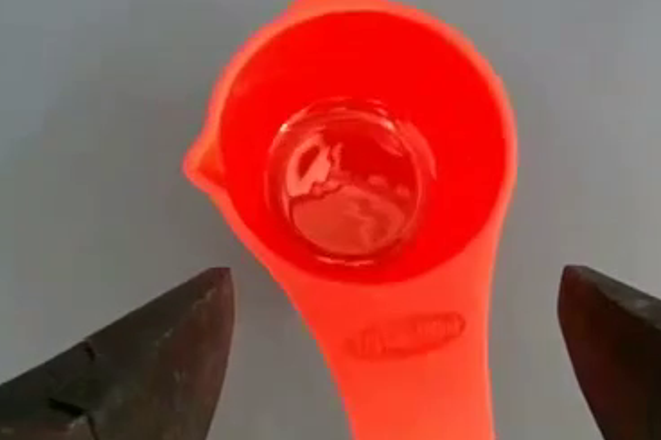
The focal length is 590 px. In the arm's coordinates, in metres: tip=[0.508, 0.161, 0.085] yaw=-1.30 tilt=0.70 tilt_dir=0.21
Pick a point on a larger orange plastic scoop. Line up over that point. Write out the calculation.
Larger orange plastic scoop: at (349, 160)
Going straight down, the gripper lands at: (387, 326)
Offset right in the image ≈ -0.008 m
Offset up in the image ≈ 0.054 m
Image right, in the arm's axes = (cos(yaw), sin(yaw)) = (cos(-1.30), sin(-1.30)) = (0.267, -0.964)
Image up, in the arm's axes = (-sin(yaw), cos(yaw)) = (0.964, 0.267)
Move = offset right · image right + offset up · image up = -0.008 · (0.267, -0.964) + 0.054 · (0.964, 0.267) = (0.050, 0.022) m
New position = tip + move = (0.508, 0.161) + (0.050, 0.022) = (0.558, 0.183) m
Length of the move = √(0.050² + 0.022²) = 0.055 m
Lined up to begin with (within 0.02 m)? 0.055 ≥ 0.02, so no
